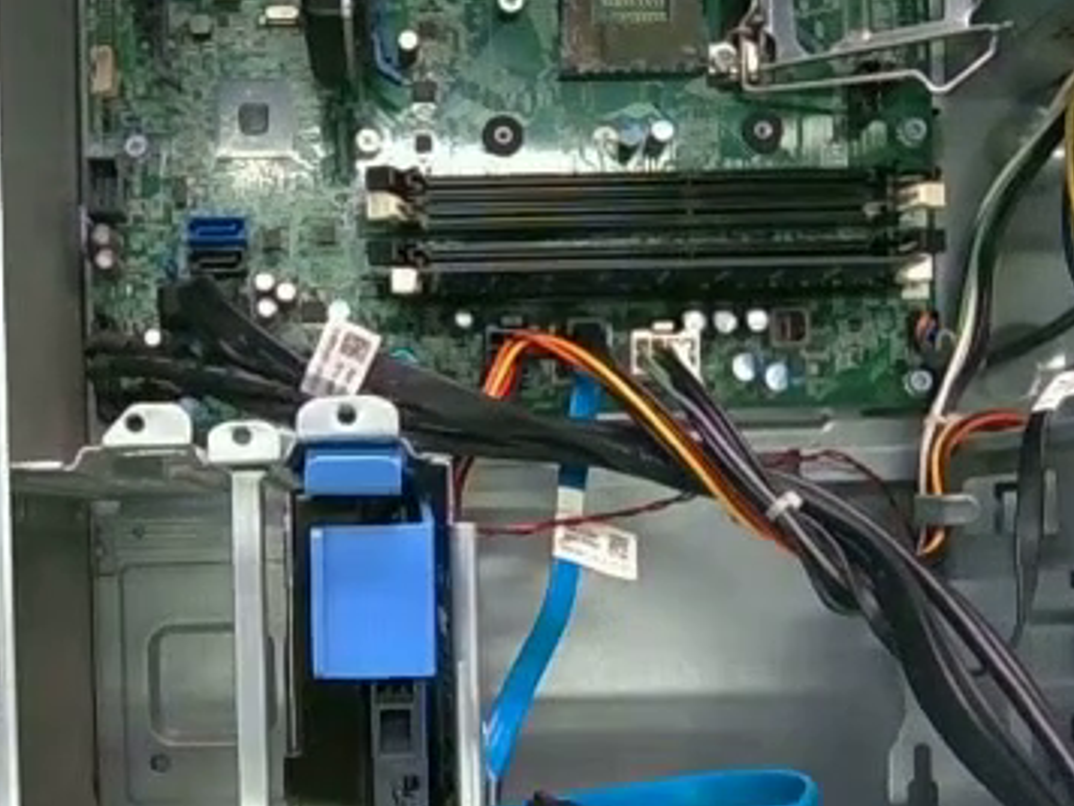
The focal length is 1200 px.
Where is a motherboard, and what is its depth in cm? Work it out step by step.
Location: (438, 86)
Edge pixels: (88, 113), (933, 113)
Apparent size = 933 - 88 = 845 px
Real size: about 24.4 cm
Distance = focal length * real size / apparent size = 1200 * 24.4 / 845 = 34.7 cm
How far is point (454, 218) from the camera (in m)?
0.338
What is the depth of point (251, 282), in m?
0.343
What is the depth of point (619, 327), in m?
0.339
